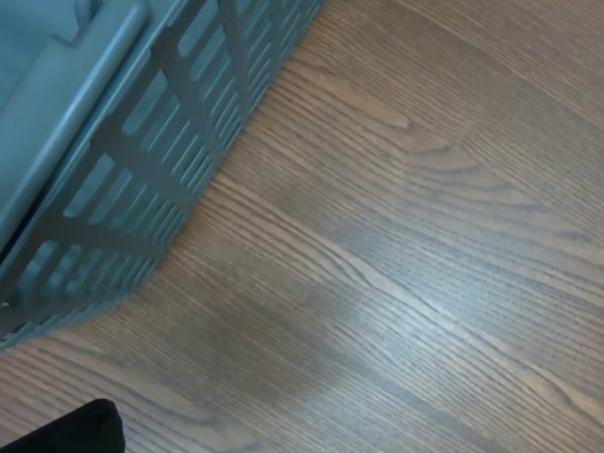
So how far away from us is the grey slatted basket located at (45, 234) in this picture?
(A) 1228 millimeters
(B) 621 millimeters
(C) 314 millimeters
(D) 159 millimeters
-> (D) 159 millimeters
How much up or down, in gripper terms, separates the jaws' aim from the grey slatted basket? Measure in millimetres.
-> 9 millimeters up
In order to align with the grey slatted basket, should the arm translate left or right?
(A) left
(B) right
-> (A) left
